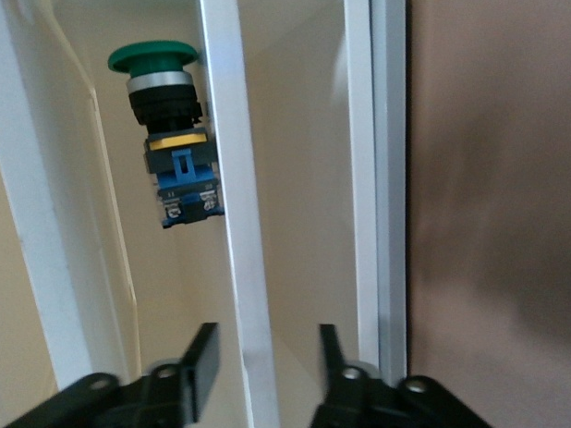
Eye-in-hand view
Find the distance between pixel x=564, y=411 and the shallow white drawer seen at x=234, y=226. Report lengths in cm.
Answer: 13 centimeters.
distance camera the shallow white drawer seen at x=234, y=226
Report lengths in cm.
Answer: 13 centimeters.
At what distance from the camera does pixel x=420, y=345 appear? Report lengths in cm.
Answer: 18 centimeters.
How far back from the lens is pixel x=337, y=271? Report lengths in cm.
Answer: 23 centimeters.
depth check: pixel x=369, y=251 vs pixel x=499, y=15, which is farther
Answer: Pixel x=369, y=251.
